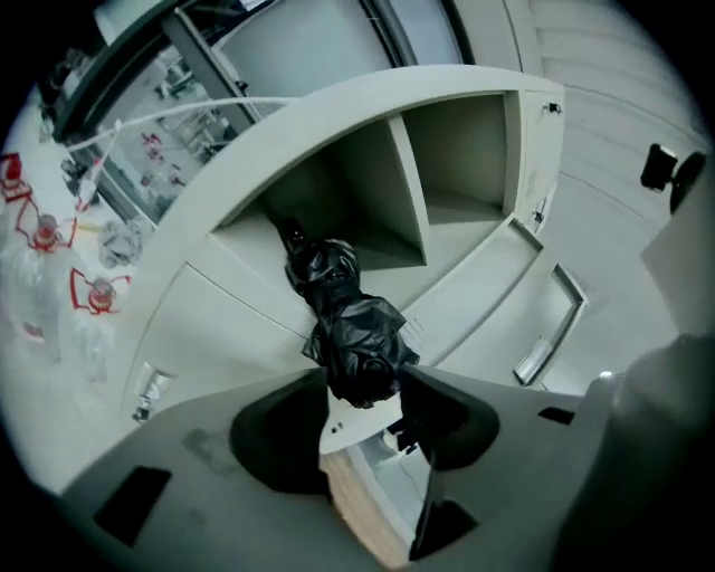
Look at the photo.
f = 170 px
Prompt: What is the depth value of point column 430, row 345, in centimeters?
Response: 24.3 cm

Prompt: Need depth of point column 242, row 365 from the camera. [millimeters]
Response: 161 mm

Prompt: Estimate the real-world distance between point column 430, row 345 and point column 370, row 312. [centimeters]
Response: 15.8 cm

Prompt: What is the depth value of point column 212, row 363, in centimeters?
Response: 13.8 cm

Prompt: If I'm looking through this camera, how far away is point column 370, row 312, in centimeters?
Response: 14.5 cm

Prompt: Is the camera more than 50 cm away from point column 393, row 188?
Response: no

